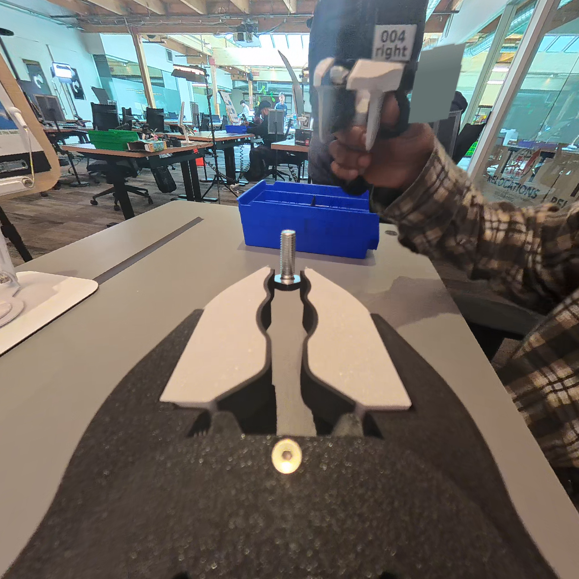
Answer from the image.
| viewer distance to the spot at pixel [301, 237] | 51 centimeters |
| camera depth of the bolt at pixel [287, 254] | 12 centimeters |
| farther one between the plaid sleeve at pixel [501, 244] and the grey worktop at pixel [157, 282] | The grey worktop |
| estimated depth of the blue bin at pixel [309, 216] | 48 centimeters |
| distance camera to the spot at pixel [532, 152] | 274 centimeters |
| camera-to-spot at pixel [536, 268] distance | 33 centimeters |
